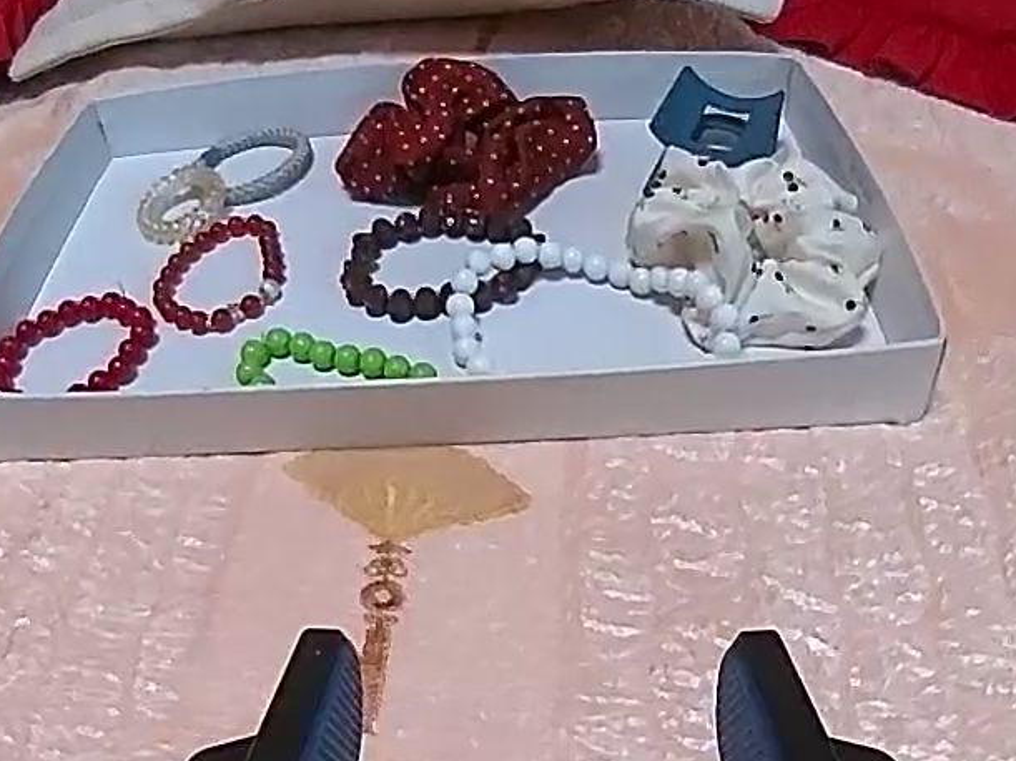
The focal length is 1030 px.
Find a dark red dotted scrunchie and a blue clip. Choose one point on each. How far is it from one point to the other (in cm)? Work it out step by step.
Dark red dotted scrunchie: pixel (464, 145), depth ≈ 40.0 cm
Blue clip: pixel (722, 128), depth ≈ 43.3 cm
Difference in the image plane ≈ 11.2 cm
Depth difference = 43.3 - 40.0 = 3.3 cm
Straight-line distance = √(difference in the image plane² + depth difference²) = √(11.2² + 3.3²) = 11.7 cm
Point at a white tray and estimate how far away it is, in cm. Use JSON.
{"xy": [115, 422], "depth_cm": 30.8}
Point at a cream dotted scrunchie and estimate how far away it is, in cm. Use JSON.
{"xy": [764, 245], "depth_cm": 34.4}
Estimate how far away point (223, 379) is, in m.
0.347
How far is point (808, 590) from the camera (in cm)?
27.4
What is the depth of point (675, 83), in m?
0.420
